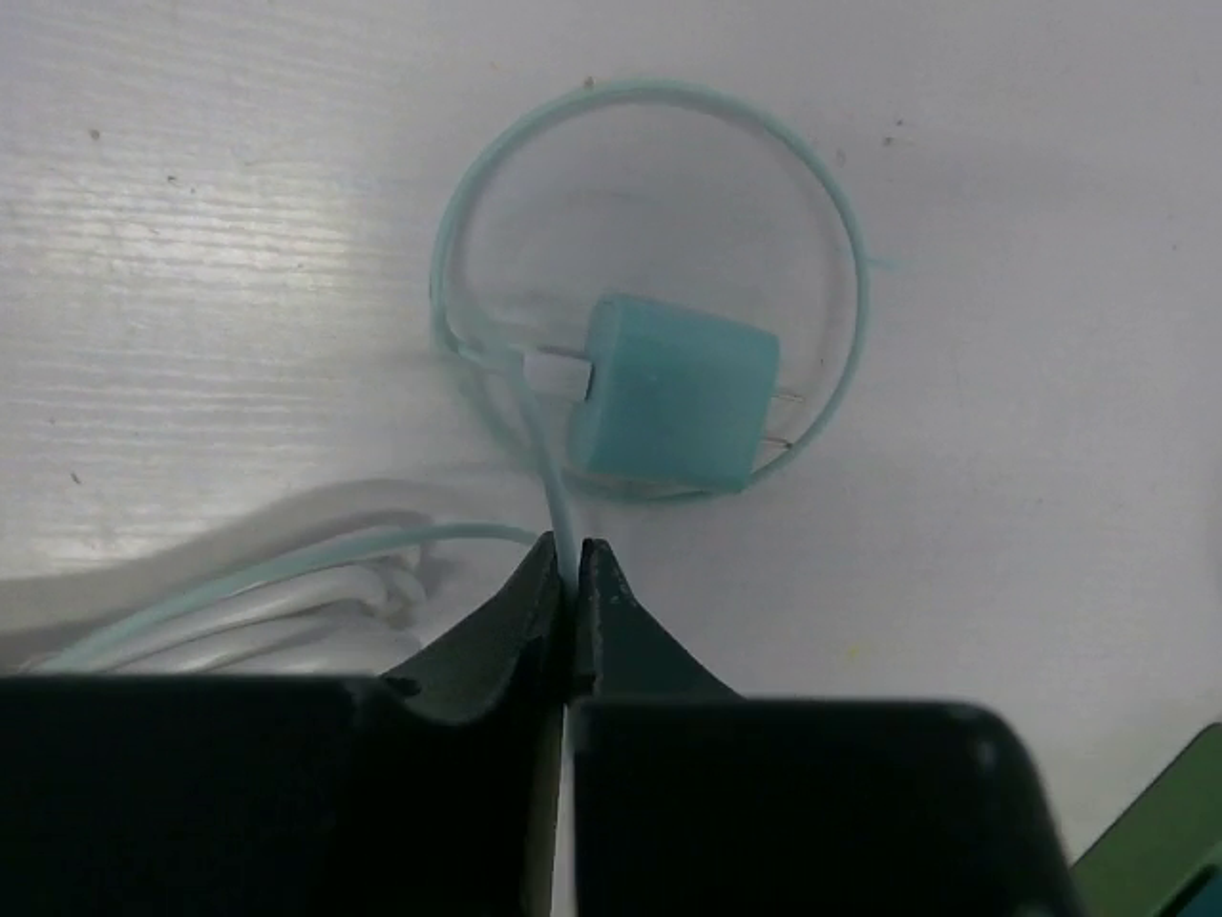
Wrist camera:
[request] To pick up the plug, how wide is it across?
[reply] About 4.4 centimeters.
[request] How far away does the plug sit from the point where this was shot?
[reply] About 17.8 centimeters.
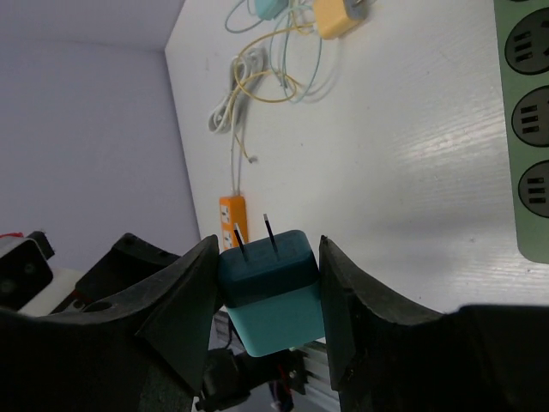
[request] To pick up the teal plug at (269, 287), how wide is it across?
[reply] About 3.8 centimeters.
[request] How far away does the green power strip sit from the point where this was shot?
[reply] About 20.5 centimeters.
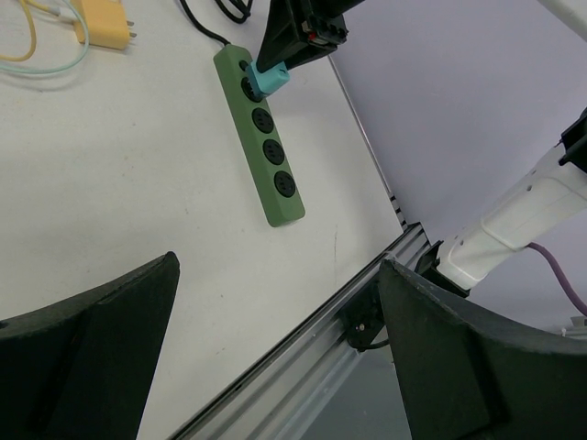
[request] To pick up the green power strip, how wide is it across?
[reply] About 4.9 centimeters.
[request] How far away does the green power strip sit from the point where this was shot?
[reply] About 45.7 centimeters.
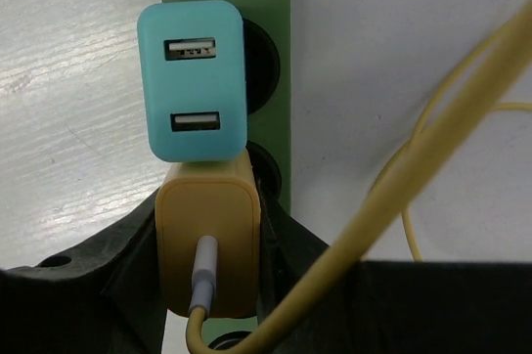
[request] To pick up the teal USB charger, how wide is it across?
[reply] About 2.4 centimeters.
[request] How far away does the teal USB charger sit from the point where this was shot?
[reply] About 8.9 centimeters.
